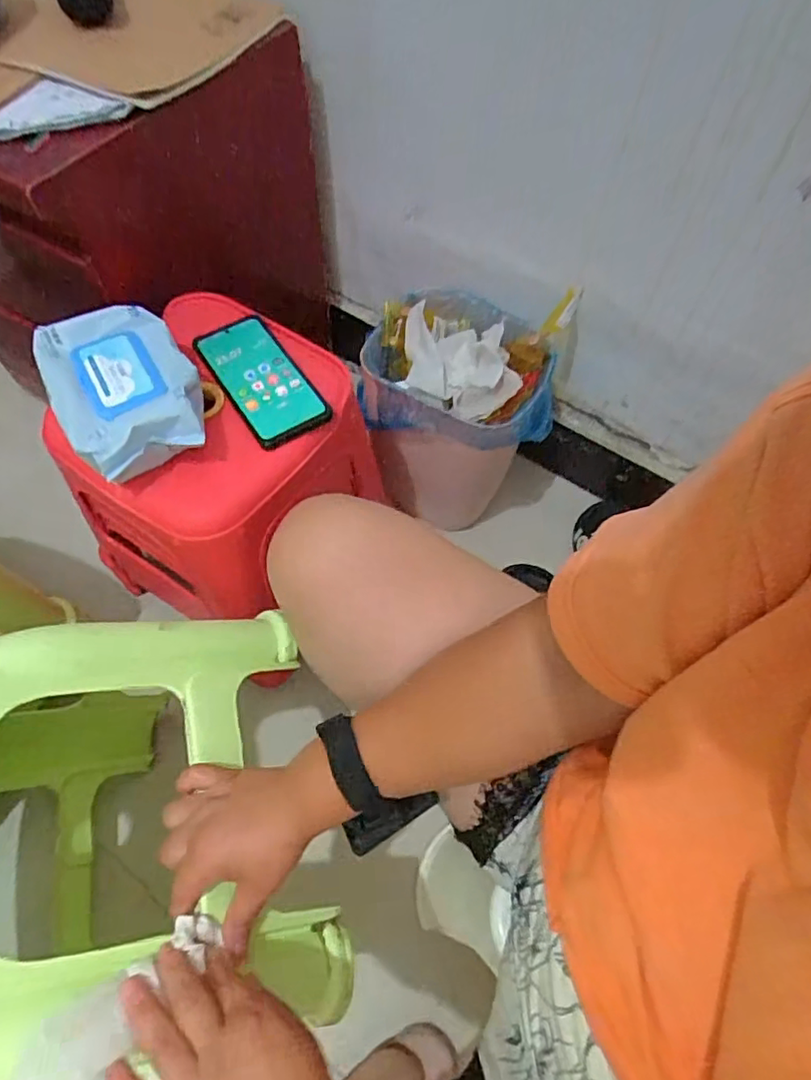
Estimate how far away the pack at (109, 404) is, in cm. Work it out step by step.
Edges: (91, 312), (144, 474)
Real size across the view ≈ 15.6 cm
Size in the image = √((144 - 91)² + (474 - 312)²) = 170 px
Focal length ≈ 600 px
Depth = focal length × real size / size in the image = 600 × 15.6 / 170 = 55.1 cm
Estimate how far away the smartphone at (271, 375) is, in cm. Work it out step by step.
Edges: (225, 326), (301, 435)
Real size across the view ≈ 13.3 cm
Size in the image = √((301 - 225)² + (435 - 326)²) = 133 px
Depth = focal length × real size / size in the image = 600 × 13.3 / 133 = 60.0 cm
